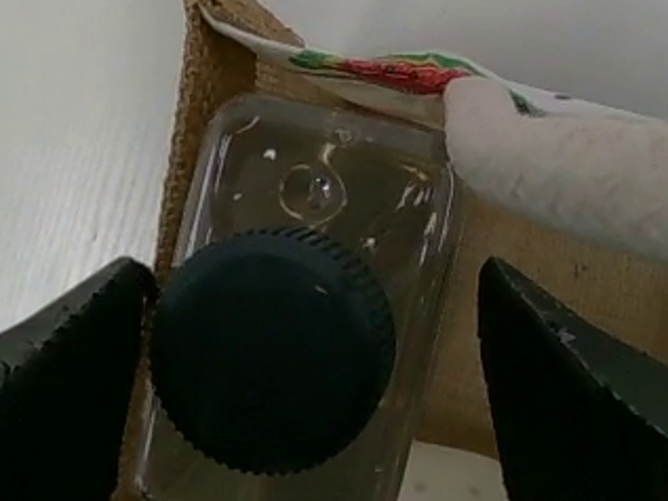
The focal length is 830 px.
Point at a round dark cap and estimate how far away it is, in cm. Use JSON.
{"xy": [272, 350], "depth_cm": 11.4}
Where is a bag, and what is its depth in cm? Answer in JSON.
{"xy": [207, 102], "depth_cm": 14.3}
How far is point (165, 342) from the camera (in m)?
0.118
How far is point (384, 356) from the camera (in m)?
0.116
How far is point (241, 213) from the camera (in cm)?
13.3
